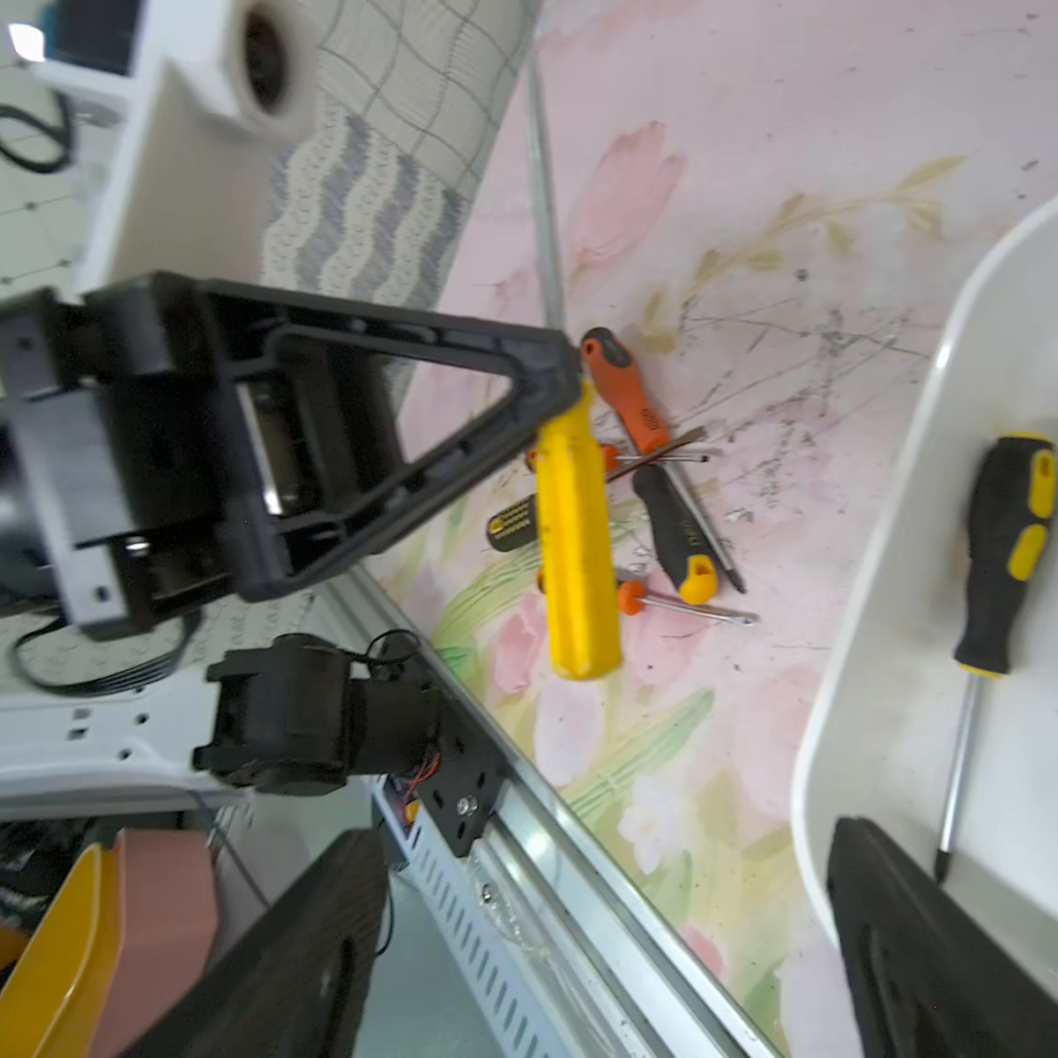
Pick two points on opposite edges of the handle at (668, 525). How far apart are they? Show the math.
Physical span: about 8.6 cm
Opposite edges: (638, 470), (710, 599)
Apparent span = sqrt((710 - 638)^2 + (599 - 470)^2) = 148 px
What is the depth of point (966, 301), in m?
0.200
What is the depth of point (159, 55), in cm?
13.1
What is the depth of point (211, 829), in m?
0.715
